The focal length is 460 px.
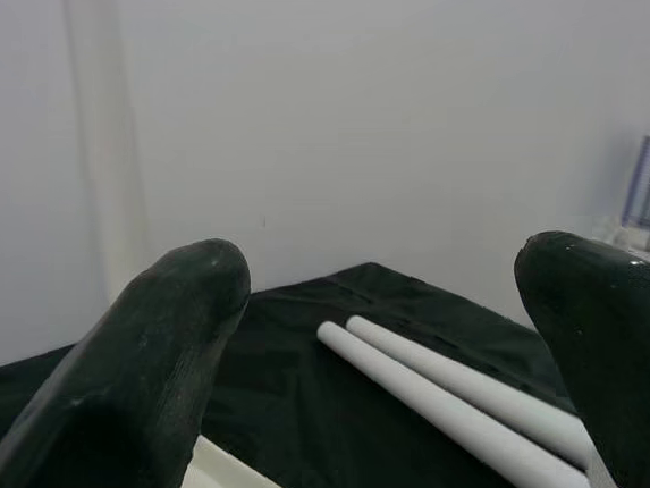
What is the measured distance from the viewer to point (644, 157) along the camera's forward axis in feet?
3.727

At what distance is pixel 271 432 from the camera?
39.6cm

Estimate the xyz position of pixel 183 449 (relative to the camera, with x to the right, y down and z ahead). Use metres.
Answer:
(-0.021, 0.031, 0.071)

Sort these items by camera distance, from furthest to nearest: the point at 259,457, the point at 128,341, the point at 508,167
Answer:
1. the point at 508,167
2. the point at 259,457
3. the point at 128,341

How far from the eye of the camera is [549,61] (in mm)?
812

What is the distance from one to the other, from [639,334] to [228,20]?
0.512 meters

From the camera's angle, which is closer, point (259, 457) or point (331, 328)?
point (259, 457)

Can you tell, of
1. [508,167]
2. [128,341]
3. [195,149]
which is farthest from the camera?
[508,167]

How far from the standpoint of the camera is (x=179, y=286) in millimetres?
73

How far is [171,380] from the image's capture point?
64mm

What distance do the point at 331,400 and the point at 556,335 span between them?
0.383m

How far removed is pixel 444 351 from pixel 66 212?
0.425 m

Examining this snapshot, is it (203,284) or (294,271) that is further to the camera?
(294,271)

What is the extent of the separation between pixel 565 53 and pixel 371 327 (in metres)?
0.675

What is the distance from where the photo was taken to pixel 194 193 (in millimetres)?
505

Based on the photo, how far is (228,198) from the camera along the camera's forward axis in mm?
533

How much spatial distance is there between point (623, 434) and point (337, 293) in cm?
61.6

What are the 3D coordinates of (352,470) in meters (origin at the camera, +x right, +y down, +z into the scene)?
(0.022, 0.180, 0.362)

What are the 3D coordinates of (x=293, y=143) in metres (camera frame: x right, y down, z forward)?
(-0.038, -0.123, 0.569)

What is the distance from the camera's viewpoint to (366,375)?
0.453 meters

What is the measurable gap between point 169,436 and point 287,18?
540mm

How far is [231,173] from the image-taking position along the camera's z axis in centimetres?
52.8

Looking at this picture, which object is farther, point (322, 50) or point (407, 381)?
point (322, 50)
